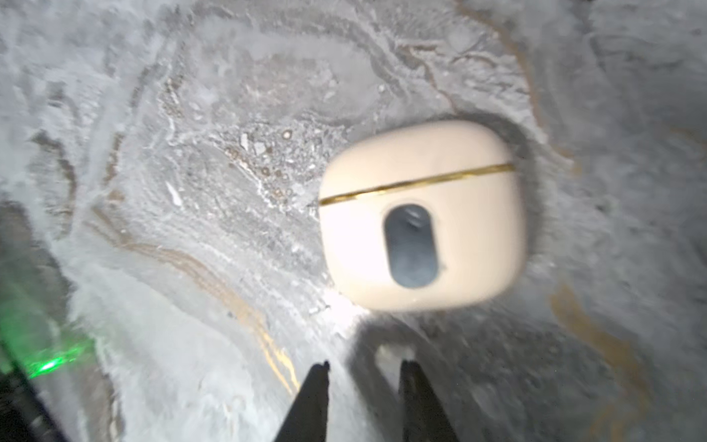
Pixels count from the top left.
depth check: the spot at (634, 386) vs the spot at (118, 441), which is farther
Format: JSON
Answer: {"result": "spot at (118, 441)"}
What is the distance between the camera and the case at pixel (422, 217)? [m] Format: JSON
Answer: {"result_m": 0.081}
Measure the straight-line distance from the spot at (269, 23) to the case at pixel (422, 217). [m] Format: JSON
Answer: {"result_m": 0.092}
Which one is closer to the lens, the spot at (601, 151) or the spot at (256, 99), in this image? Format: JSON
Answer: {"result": "spot at (601, 151)"}
